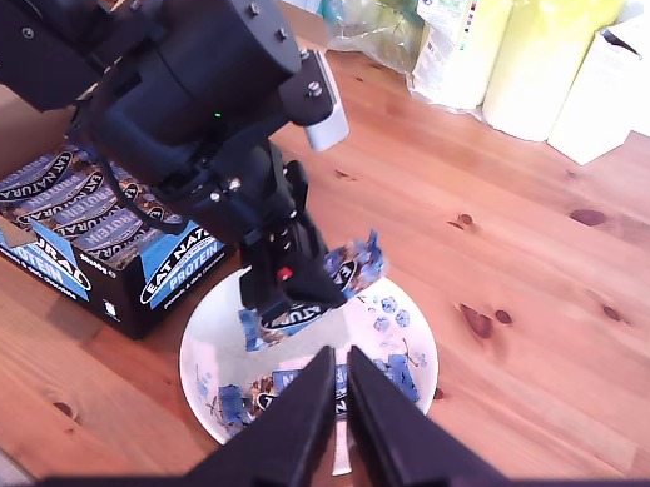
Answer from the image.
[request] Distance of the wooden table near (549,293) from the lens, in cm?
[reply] 53.9 centimetres
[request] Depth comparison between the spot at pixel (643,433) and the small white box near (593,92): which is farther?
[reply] the small white box near (593,92)
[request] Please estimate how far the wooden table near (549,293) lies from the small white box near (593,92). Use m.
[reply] 0.260 metres
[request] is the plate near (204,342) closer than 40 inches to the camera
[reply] yes
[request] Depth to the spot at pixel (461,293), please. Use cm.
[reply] 52.9 centimetres
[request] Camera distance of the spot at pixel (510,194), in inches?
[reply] 25.2 inches
